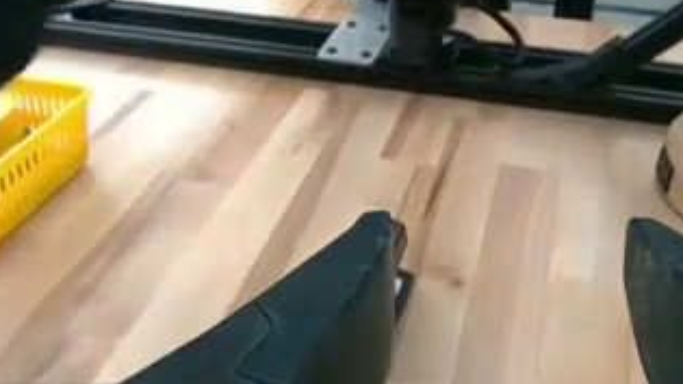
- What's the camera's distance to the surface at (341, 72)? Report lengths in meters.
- 0.600 meters
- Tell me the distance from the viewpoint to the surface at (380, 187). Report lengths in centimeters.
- 49.1 centimeters
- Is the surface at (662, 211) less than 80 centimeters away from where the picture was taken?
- yes
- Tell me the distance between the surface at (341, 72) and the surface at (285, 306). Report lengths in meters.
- 0.535 meters
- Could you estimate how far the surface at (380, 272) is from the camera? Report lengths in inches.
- 3.6 inches
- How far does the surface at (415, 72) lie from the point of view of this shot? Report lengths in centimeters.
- 58.2 centimeters
